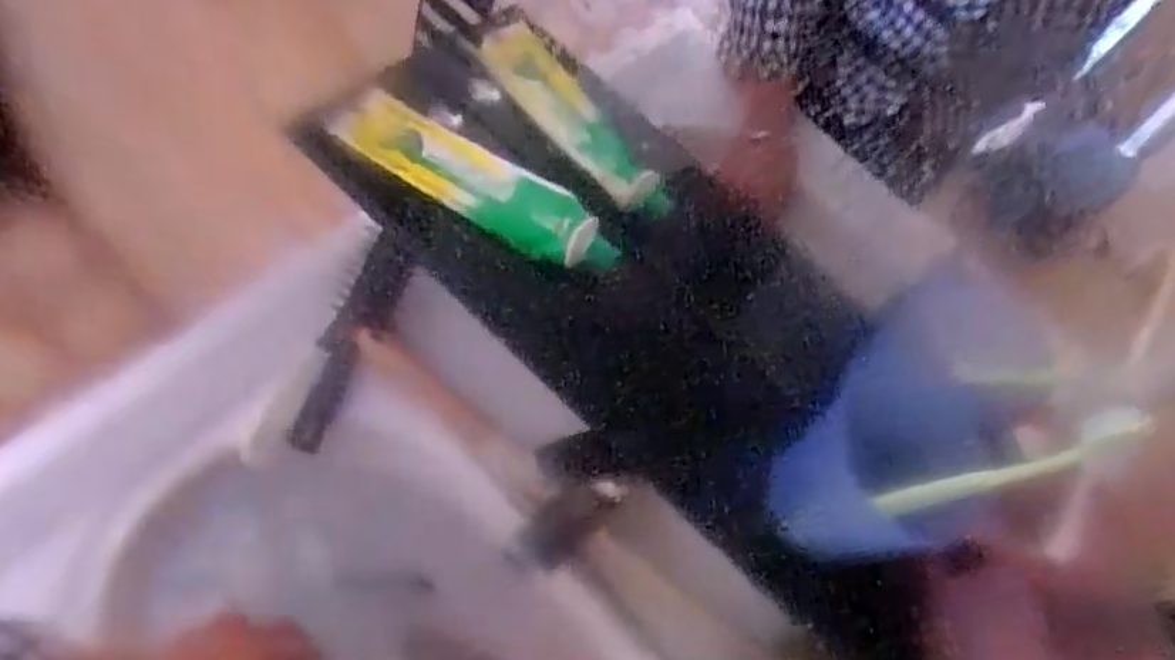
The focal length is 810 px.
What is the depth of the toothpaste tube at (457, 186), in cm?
52.3
